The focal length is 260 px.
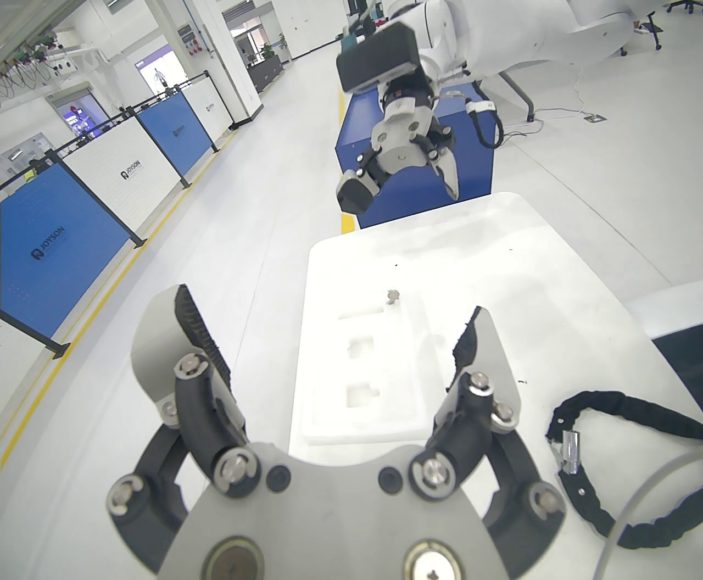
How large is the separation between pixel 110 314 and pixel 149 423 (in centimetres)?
143.9

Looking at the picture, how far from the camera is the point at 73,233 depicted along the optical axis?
8.140ft

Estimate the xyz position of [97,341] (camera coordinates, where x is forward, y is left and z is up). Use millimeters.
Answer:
(2025, 1931, -381)

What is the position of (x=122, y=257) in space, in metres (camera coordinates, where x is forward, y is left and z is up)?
(2.947, 2.487, 0.428)

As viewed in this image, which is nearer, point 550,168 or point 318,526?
point 318,526

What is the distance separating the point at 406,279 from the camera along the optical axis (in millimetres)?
613

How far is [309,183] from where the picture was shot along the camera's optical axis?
8.591 feet

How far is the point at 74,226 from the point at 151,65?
15.503ft

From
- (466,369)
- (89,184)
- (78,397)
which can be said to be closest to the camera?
(466,369)

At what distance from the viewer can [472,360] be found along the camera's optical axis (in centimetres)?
9.3

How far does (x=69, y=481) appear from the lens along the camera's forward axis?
1.244m

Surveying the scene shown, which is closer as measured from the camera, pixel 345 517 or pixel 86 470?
pixel 345 517

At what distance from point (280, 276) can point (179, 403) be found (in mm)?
1763

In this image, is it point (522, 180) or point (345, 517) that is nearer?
point (345, 517)

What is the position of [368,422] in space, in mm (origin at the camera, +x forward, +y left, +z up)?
(397, -49, -195)

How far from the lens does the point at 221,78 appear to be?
15.944ft

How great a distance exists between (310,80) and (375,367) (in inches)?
272.52

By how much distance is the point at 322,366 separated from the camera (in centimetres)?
49.3

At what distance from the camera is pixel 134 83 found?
494.9 cm

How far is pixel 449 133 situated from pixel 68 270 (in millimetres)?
3492

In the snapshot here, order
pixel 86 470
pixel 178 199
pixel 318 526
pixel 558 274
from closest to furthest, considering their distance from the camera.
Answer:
pixel 318 526
pixel 558 274
pixel 86 470
pixel 178 199

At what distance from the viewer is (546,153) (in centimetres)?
178.7

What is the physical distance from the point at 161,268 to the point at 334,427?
2697 mm
